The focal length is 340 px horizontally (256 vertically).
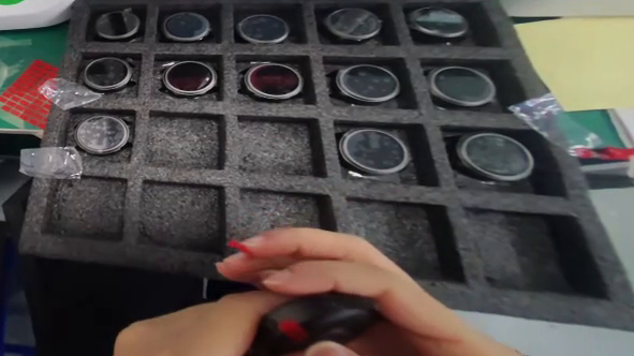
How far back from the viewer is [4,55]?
23.6cm

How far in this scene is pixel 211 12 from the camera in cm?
29.9

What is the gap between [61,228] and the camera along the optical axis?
0.231m

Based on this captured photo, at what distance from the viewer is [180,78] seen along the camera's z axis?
0.273m

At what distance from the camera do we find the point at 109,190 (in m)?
0.247

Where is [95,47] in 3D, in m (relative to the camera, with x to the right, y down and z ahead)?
(-0.159, -0.141, 0.244)

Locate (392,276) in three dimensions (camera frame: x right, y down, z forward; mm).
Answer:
(21, 44, 174)

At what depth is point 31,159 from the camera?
211mm

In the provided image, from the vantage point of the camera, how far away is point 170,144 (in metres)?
0.273

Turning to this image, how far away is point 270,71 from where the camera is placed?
0.996 ft

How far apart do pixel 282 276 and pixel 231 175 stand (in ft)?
0.413

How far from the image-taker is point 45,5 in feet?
0.748

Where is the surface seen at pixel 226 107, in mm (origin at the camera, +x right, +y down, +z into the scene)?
(-54, -67, 278)
